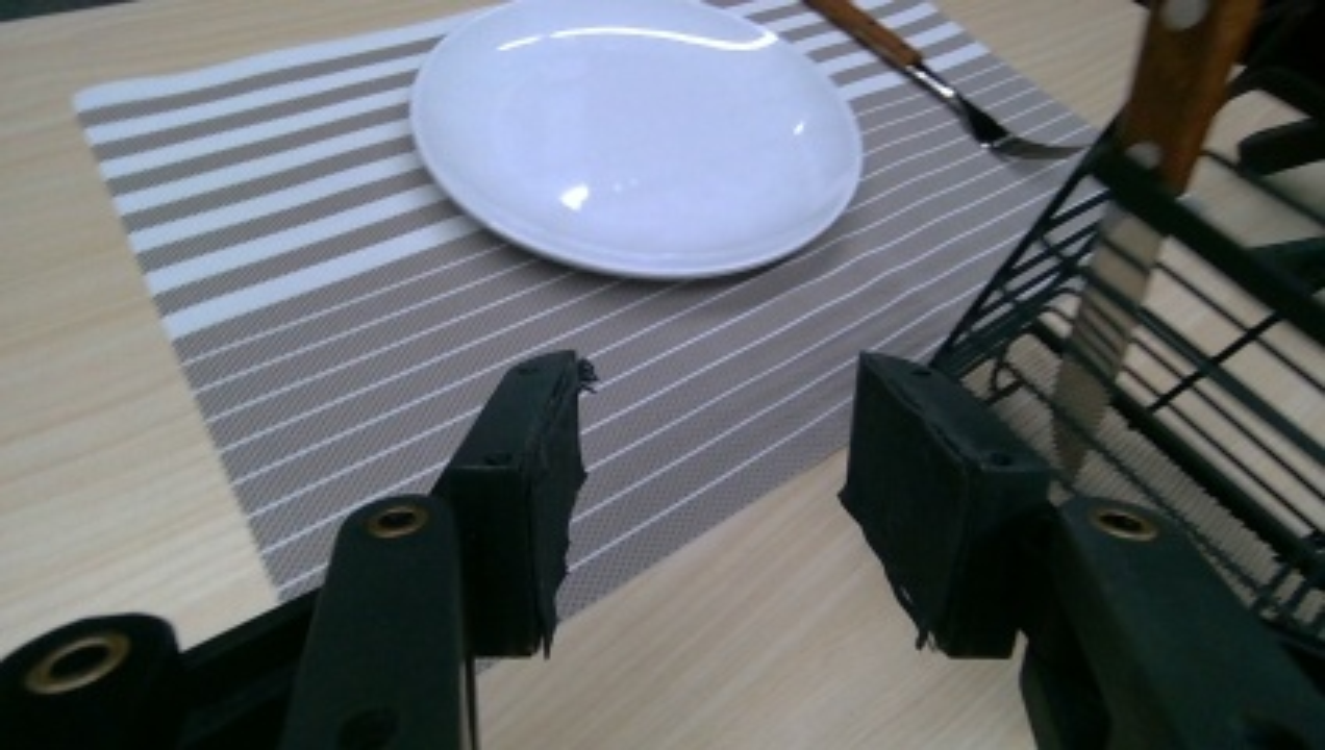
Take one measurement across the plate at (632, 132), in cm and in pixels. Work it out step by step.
True size ≈ 19.7 cm
Opposite edges: (414, 139), (860, 139)
Size in the image = 860 − 414 = 446 px
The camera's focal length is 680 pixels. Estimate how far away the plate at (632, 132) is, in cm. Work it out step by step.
Depth = focal length × true size ÷ size in the image = 680 × 19.7 ÷ 446 = 30.0 cm
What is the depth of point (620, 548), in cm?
21.1
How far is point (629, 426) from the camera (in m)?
0.235
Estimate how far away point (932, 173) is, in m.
0.336
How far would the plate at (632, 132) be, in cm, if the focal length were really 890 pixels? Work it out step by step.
Depth = focal length × true size ÷ size in the image = 890 × 19.7 ÷ 446 = 39.3 cm
